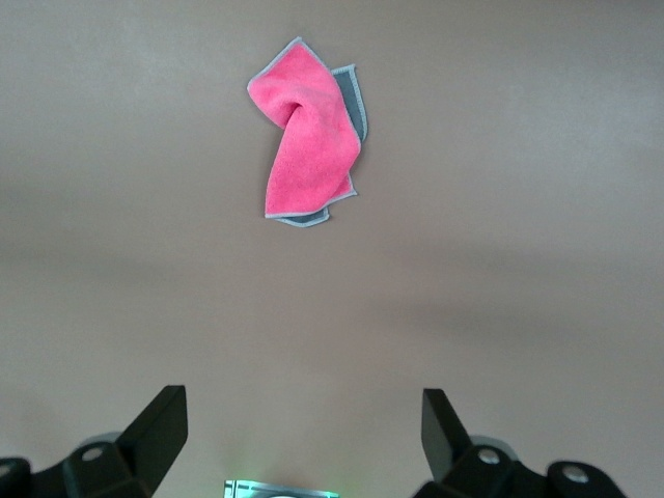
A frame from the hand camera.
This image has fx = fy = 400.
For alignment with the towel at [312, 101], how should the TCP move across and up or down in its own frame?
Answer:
Left: 0.5 inches; up: 7.9 inches.
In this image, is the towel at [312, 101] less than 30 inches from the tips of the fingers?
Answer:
Yes.
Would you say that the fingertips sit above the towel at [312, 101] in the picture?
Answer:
No.
